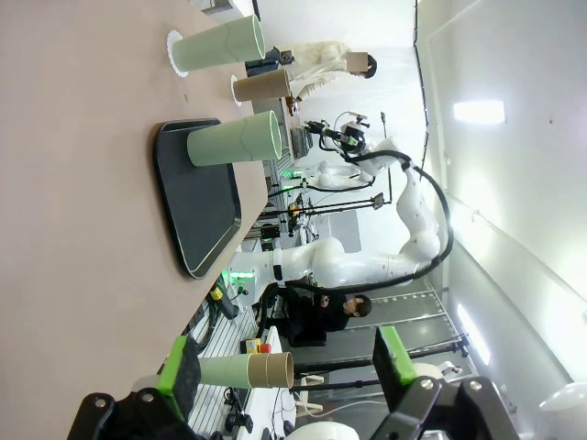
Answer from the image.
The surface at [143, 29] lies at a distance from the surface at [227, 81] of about 0.438m.
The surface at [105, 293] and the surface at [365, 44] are 3.276m apart.
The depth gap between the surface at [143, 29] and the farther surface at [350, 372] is 2.955m.
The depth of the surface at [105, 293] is 0.319m.
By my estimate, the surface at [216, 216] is 0.670m from the camera.
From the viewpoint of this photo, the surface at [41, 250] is 0.236m away.
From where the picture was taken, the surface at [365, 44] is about 2.876m away.
